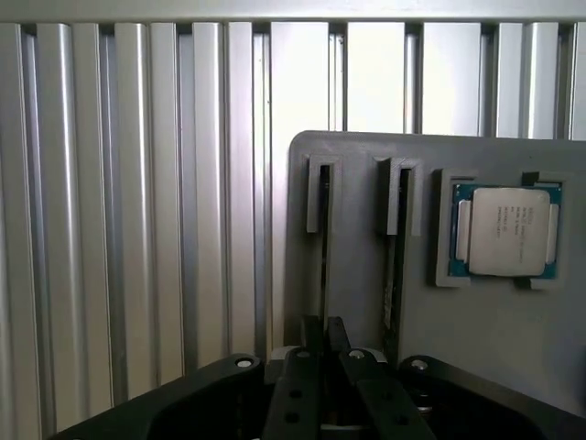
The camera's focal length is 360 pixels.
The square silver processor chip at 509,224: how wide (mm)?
It's about 37mm across.
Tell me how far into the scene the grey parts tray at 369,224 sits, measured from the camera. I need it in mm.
180mm from the camera.
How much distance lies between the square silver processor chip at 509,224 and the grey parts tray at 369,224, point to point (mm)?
They're about 64mm apart.
